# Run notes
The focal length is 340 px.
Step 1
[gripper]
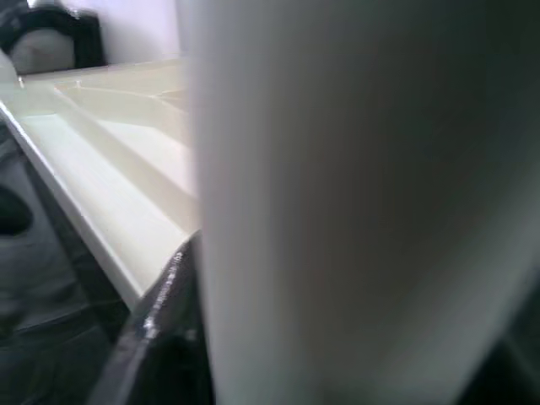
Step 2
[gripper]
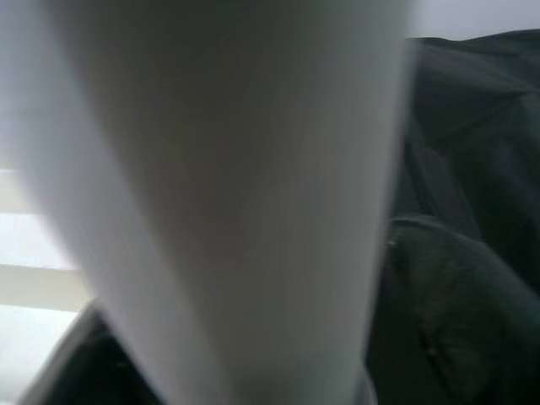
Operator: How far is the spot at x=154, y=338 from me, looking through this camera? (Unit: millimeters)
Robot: Along the camera's viewing axis, the spot at x=154, y=338 is 63 millimetres out.
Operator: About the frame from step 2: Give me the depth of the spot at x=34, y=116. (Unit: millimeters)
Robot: The photo places the spot at x=34, y=116 at a depth of 77 millimetres.
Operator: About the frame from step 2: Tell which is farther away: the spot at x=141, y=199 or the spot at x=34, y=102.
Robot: Given the spot at x=141, y=199 and the spot at x=34, y=102, the farther one from the lens is the spot at x=34, y=102.
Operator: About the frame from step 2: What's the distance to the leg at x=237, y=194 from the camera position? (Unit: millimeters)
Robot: The camera sees the leg at x=237, y=194 at a depth of 83 millimetres.
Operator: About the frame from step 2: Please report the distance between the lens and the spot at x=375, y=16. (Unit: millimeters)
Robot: The spot at x=375, y=16 appears at a camera distance of 64 millimetres.
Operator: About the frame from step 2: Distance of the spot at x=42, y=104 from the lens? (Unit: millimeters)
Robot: The photo places the spot at x=42, y=104 at a depth of 71 millimetres.
